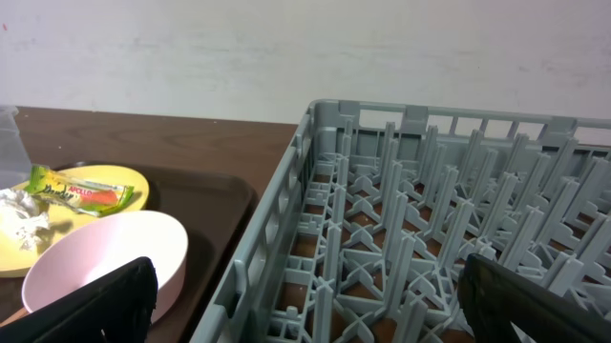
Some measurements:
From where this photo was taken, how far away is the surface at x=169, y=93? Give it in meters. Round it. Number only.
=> 0.62
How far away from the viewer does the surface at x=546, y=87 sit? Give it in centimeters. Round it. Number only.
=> 52
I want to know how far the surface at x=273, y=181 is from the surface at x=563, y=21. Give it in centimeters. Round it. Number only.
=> 53
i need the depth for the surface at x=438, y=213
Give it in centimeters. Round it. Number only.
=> 33
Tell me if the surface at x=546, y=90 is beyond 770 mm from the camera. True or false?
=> False
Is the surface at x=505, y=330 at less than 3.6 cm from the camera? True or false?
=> False
